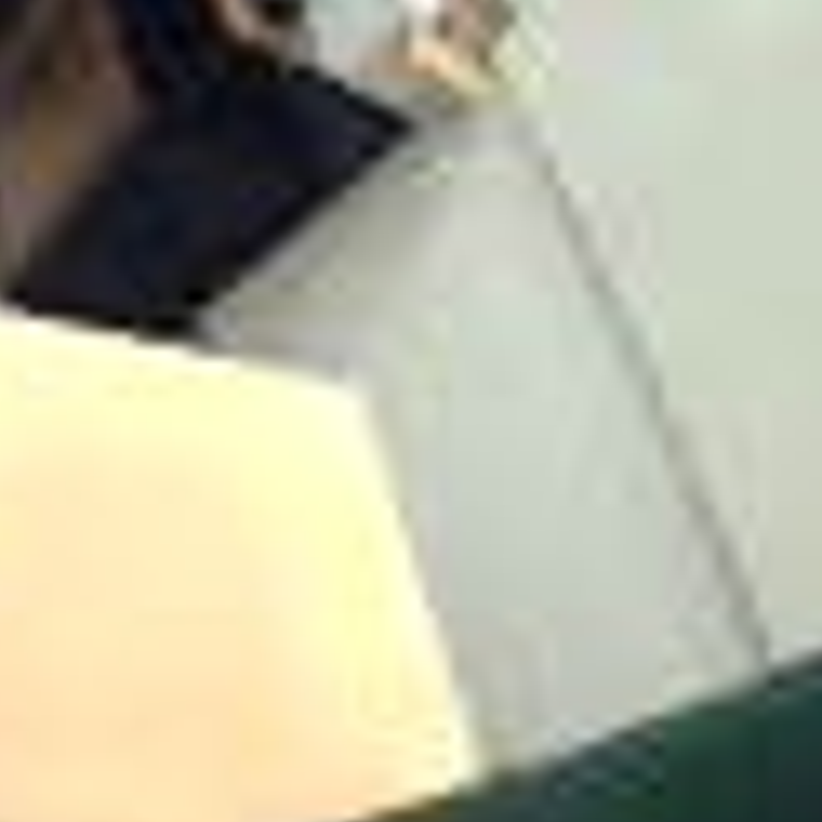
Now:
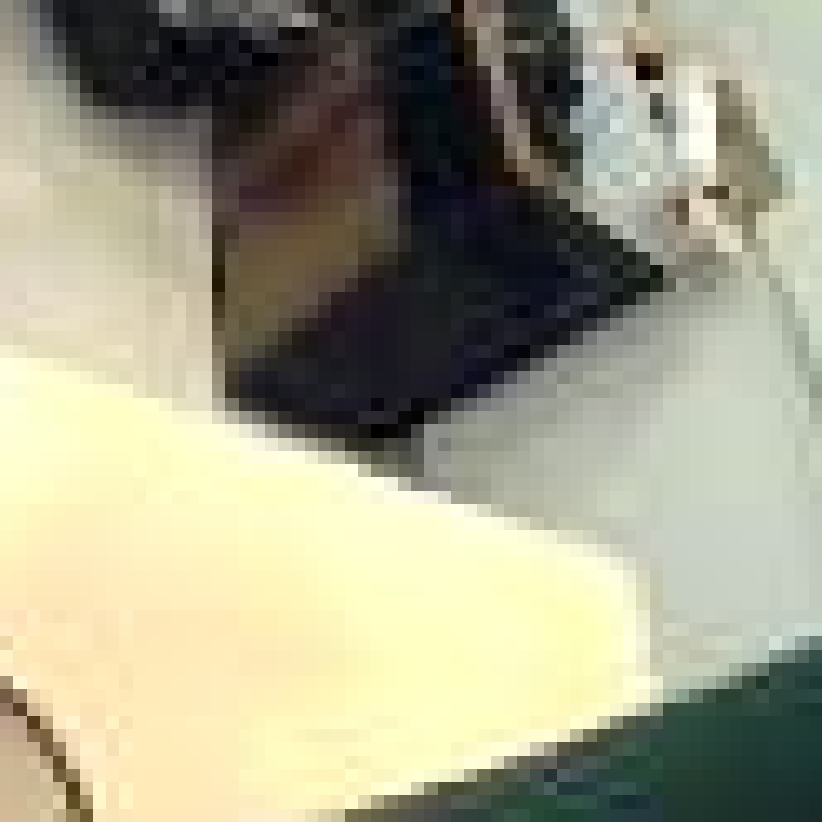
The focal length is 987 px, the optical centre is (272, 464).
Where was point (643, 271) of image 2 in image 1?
[385, 122]
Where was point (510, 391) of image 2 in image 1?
[280, 263]
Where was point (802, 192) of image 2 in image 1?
[544, 30]
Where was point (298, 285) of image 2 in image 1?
[51, 182]
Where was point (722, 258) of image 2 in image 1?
[461, 98]
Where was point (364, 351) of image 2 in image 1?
[135, 242]
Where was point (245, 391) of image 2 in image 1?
[25, 298]
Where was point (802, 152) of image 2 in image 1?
out of view
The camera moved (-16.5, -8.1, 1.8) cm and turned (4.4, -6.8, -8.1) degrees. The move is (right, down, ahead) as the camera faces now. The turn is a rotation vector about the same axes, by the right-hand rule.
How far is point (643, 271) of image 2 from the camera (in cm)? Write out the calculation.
Same point in image 1: (385, 122)
Lens distortion: too large to triangulate
Depth ≈ 159.2 cm
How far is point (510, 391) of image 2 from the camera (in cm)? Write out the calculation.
Same point in image 1: (280, 263)
Lens distortion: small
Corrected for the turn = (280, 263) rotated by (-4.4, 6.8, 8.1) degrees = (420, 351)
Disparity in x = 420 - 510 = -90 px
Pixels from centre = 420 - 272 = 148 px
Depth = (focal length × move right - pixels from centre × move ahead) / disparity = (987 × (-16.5) - 148 × 1.8) / (-90) = (-16285.5 - 266.4) / (-90) = -16551.9 / (-90) = 183.9 cm
